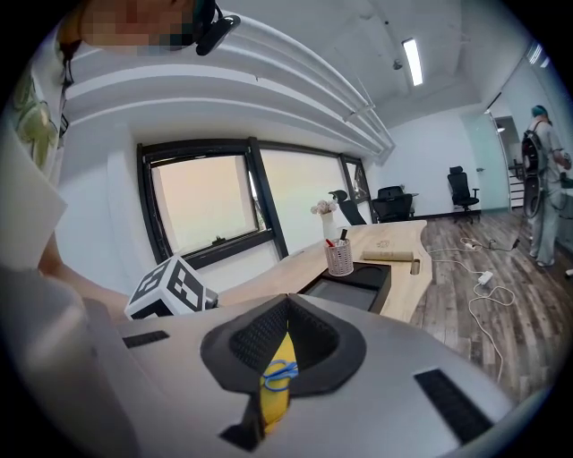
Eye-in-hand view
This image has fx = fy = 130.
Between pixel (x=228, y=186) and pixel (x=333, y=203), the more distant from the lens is pixel (x=228, y=186).
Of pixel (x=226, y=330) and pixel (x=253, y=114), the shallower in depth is pixel (x=226, y=330).
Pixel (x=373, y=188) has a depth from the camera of 2743 mm.
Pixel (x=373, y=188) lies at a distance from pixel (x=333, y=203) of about 2752 mm.
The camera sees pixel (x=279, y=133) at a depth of 1173 mm.
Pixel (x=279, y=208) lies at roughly 1358 mm from the camera.
